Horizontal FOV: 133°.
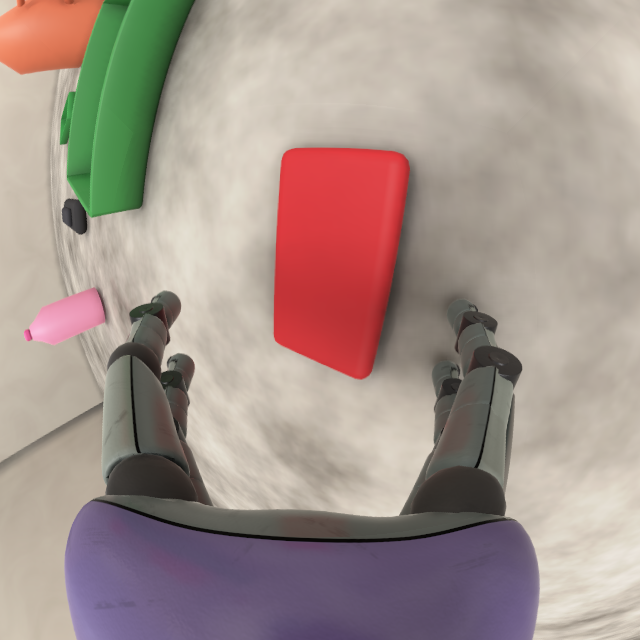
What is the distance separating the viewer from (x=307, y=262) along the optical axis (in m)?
0.162

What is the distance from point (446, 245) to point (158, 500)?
15.1cm

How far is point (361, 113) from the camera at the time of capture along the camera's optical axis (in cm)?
12.6

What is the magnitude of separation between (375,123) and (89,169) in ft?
1.708

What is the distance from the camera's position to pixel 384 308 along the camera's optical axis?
0.501 feet

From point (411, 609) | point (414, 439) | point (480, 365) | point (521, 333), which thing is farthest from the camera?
point (414, 439)

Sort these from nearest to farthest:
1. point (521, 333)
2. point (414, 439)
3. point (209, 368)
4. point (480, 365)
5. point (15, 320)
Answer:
point (480, 365) → point (521, 333) → point (414, 439) → point (209, 368) → point (15, 320)

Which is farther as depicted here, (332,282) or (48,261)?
(48,261)

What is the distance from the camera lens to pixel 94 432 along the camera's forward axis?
130.0 centimetres

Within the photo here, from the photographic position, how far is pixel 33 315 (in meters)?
1.044

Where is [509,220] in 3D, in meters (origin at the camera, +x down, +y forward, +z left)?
(-0.049, 0.108, -0.094)

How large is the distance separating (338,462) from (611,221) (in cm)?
28.2

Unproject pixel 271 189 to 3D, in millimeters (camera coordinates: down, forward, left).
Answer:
(-92, 178, 34)

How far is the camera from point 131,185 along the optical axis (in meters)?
0.253

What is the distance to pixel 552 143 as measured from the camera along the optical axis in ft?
0.261

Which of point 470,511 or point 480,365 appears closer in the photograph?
point 470,511

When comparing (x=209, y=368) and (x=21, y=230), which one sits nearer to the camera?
(x=209, y=368)

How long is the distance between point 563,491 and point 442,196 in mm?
233

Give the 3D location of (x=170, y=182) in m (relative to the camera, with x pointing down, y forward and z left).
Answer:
(-0.146, 0.240, 0.159)

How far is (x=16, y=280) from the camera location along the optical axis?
90.9cm

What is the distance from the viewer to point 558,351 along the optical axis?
112 millimetres

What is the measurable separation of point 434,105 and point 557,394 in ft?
0.577

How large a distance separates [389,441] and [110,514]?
8.13 inches
